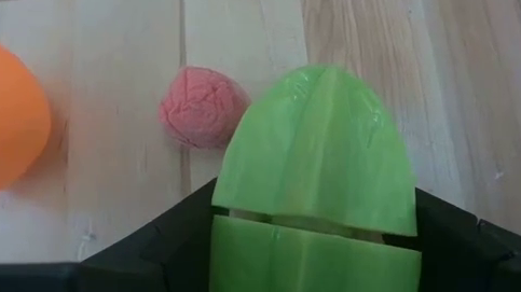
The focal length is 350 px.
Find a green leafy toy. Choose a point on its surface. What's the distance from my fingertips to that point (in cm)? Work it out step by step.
Where the fingertips would meet: at (304, 189), depth: about 10.9 cm
Green leafy toy: at (315, 186), depth: about 7.6 cm
Ahead = object depth - fingertip depth = 7.6 - 10.9 = -3.3 cm
Right of the fingertips: about -0.1 cm
Down from the fingertips: about -0.6 cm
Distance = sqrt(ahead^2 + right^2 + down^2) = sqrt((-3.3)^2 + (-0.1)^2 + (-0.6)^2) = 3.4 cm
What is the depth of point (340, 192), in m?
0.076
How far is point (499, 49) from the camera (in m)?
0.118
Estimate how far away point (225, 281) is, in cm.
7.6
